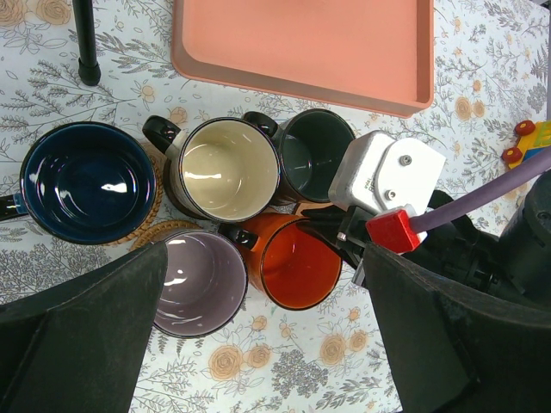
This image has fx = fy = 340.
[request] Would tapping the woven coaster located at (167, 225) from the left move it closer to the middle of the image?
[reply] yes
[request] If columns are counted from the image's left edge, is the lilac cup located at (205, 280)'s column number minus the orange cup located at (291, 266)'s positive or negative?
[reply] negative
[request] In a mirror-image copy of this photo, is the lilac cup located at (205, 280) to the right or left of the orange cup located at (291, 266)?
[reply] right
[request] Want the woven coaster located at (167, 225) closer to the image centre? Push it from which side, left or right?
[reply] left
